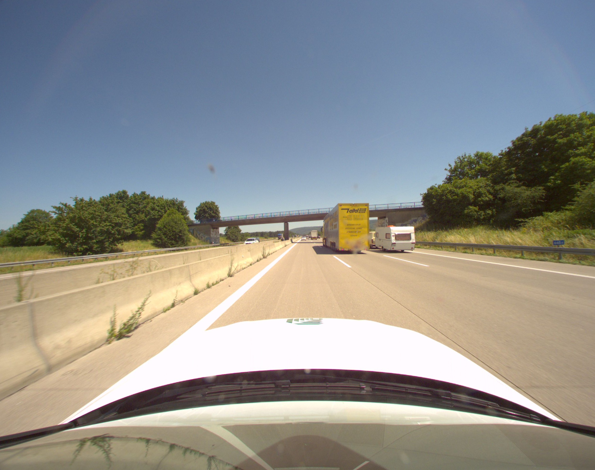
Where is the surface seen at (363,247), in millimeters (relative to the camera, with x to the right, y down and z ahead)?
(4765, 1071, 17055)

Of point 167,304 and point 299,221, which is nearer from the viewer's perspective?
point 167,304

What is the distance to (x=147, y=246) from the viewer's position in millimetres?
39975

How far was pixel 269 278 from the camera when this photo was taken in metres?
7.94

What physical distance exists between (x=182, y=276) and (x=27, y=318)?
327 centimetres

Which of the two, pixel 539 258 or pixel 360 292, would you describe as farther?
pixel 539 258

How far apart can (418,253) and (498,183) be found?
26.4 meters

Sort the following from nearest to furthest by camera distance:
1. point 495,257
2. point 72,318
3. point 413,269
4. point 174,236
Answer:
point 72,318, point 413,269, point 495,257, point 174,236

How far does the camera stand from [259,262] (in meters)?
13.0

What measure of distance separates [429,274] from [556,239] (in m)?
10.2

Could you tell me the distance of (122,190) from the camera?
64.8 metres

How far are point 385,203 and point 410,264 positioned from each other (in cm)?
3516

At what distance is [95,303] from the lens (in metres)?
3.37

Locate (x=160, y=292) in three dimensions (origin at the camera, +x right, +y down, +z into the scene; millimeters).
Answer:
(-3063, 1260, 4823)

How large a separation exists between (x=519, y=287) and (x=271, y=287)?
688 cm

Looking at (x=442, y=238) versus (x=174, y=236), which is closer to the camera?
(x=442, y=238)

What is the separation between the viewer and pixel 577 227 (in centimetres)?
1526

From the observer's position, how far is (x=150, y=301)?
14.4ft

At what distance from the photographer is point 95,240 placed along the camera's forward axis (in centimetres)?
2808

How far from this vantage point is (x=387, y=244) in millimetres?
19439

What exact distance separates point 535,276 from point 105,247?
4346 cm

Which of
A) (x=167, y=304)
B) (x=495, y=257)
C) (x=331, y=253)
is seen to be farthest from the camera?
(x=331, y=253)

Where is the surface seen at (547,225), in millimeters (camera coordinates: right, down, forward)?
(22000, -726, 19954)
